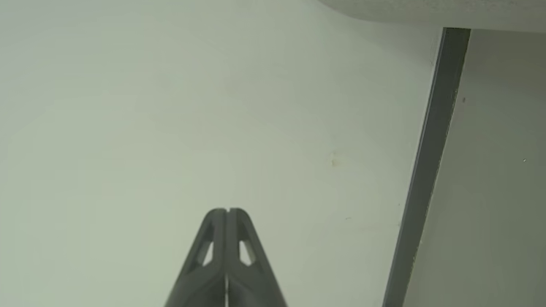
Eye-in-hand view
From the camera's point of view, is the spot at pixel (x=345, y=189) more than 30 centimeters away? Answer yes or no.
yes
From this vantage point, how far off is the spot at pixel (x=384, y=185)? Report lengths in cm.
71.2 centimeters
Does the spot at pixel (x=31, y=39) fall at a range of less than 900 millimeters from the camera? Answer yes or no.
yes
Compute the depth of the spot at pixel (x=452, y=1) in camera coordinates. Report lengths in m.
0.256 meters
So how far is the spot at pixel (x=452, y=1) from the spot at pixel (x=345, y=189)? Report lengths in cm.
47.1 centimeters
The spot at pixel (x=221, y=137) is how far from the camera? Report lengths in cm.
60.2 centimeters
